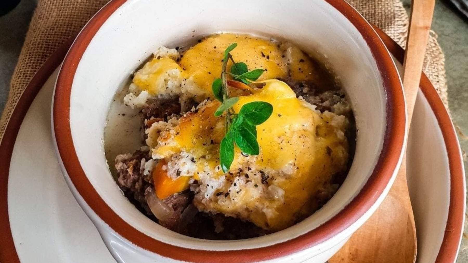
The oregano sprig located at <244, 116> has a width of 0.025 m.
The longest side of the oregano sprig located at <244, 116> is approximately 0.054 m.
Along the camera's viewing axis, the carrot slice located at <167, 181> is 0.300 m out.
